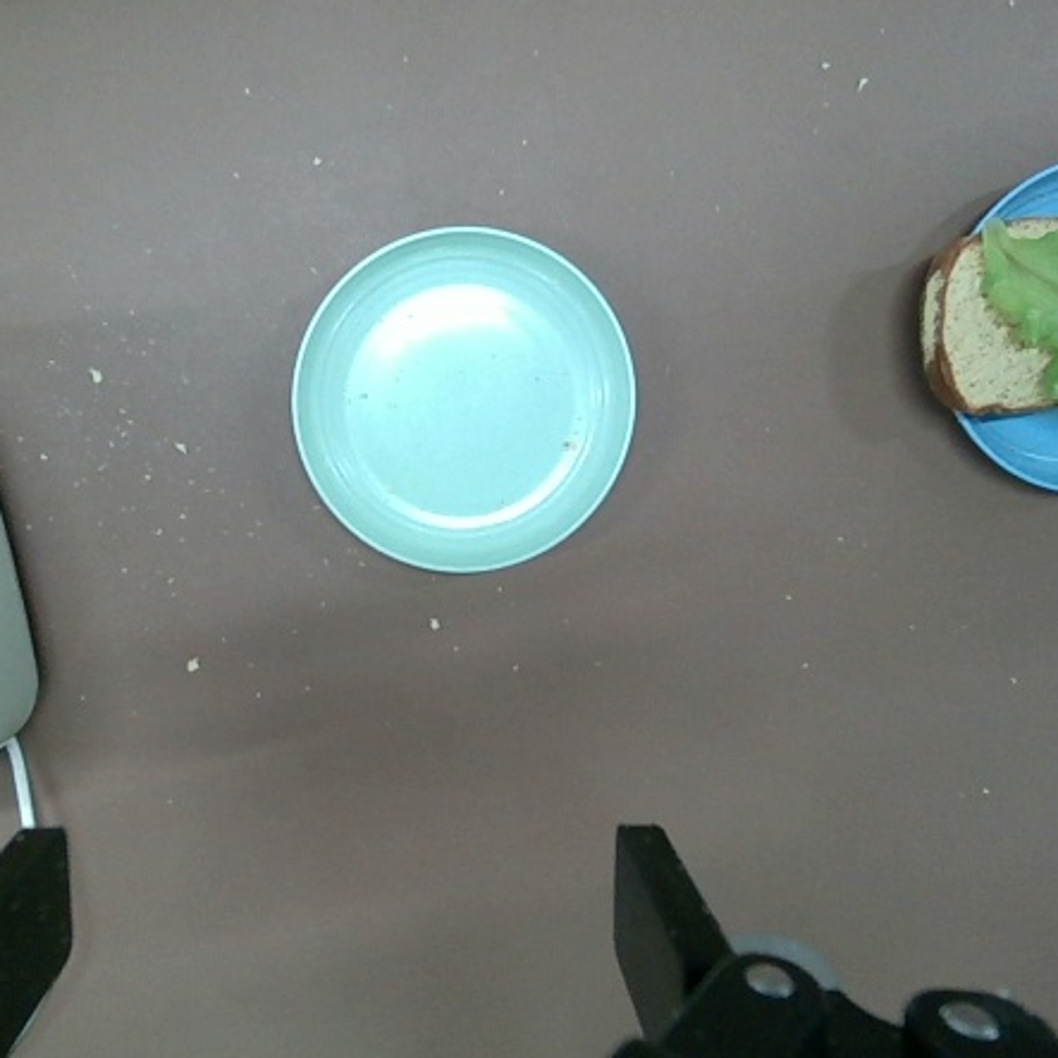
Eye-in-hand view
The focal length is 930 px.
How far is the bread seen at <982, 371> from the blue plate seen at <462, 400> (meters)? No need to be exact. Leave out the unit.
0.30

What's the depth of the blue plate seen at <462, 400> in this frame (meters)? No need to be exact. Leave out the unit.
0.56

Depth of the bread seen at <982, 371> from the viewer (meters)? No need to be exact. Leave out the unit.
0.52

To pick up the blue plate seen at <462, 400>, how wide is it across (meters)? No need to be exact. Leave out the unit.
0.20

